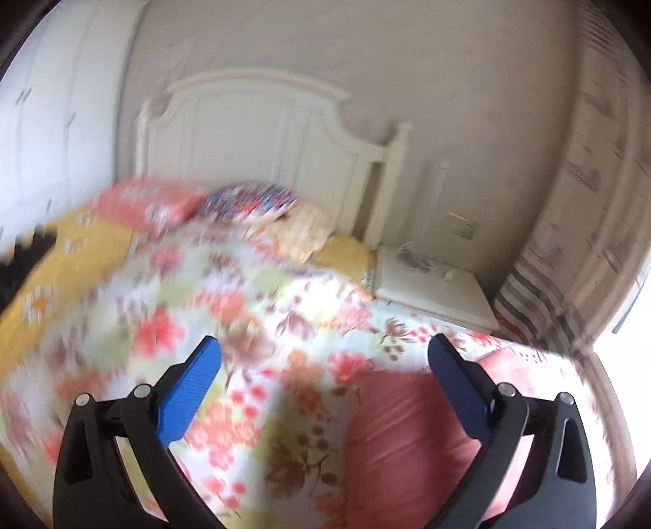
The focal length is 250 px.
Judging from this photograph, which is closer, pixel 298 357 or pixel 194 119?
pixel 298 357

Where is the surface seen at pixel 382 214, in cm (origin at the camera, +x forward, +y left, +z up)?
(106.0, -25.3, 23.6)

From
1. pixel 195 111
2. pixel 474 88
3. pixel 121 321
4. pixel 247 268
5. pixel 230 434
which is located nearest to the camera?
pixel 230 434

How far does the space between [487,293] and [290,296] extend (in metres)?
1.202

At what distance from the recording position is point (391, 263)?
1009 millimetres

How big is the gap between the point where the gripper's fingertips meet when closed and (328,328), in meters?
0.277

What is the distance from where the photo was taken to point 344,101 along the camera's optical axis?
2.950 feet

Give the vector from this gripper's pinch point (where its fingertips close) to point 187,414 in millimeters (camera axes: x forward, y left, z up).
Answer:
(-59, 51, -20)

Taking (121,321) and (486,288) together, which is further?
(486,288)

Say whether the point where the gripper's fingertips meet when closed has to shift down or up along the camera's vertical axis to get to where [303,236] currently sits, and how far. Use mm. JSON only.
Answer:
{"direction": "up", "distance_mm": 150}

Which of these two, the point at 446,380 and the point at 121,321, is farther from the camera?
the point at 121,321

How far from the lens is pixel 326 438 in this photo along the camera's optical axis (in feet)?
0.830

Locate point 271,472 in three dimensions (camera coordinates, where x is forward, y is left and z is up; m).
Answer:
(0.196, 0.056, -0.216)

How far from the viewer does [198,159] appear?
1.106m

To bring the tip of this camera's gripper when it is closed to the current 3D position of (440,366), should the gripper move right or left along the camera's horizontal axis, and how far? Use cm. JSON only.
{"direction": "right", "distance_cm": 5.0}

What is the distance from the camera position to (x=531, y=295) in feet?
2.448

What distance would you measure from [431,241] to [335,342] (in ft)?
2.931

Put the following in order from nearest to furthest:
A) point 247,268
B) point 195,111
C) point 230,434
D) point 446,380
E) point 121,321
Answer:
1. point 446,380
2. point 230,434
3. point 121,321
4. point 247,268
5. point 195,111

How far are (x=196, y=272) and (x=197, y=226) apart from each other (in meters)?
0.193

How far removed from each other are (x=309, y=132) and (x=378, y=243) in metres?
0.593

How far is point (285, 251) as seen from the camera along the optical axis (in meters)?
0.782

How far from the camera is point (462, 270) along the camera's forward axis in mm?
1082

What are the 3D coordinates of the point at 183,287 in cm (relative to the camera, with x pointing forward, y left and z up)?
(33.7, 21.4, -2.8)

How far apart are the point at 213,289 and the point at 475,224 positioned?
1117 mm

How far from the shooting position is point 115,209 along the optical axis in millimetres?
857

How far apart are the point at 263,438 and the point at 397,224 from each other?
1.041 meters

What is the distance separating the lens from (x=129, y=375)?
8.12 inches
